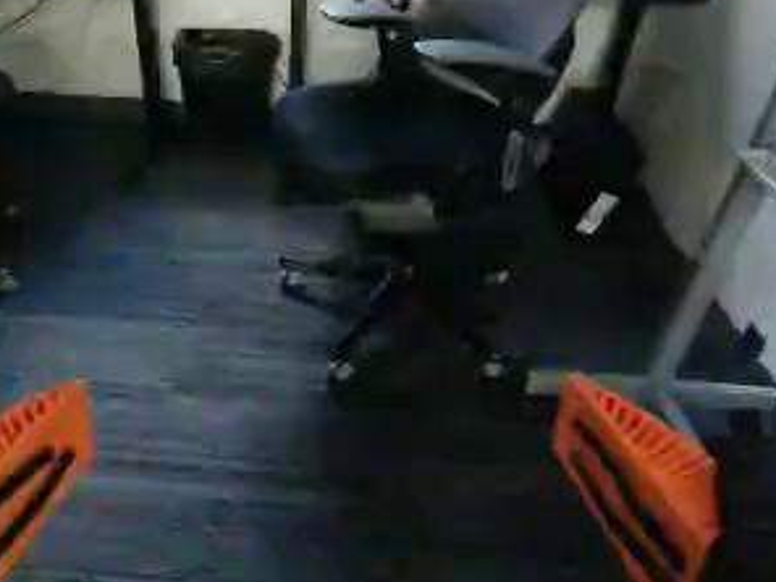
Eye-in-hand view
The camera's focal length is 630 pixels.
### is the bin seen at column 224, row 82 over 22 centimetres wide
yes

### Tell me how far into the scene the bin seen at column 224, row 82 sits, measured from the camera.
225 centimetres

